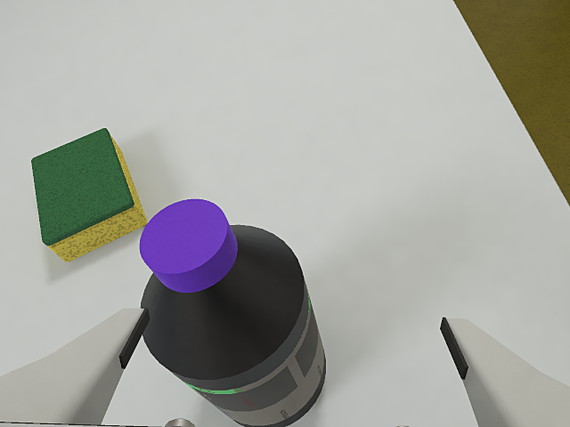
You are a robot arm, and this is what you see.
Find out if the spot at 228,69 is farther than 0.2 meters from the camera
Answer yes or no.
Yes.
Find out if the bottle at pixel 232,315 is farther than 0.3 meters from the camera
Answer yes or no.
No.
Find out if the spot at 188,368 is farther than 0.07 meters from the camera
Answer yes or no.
Yes.
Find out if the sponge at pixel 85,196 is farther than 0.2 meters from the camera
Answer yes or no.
Yes.
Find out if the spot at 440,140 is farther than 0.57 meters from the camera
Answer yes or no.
No.
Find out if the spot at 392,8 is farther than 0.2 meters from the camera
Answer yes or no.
Yes.
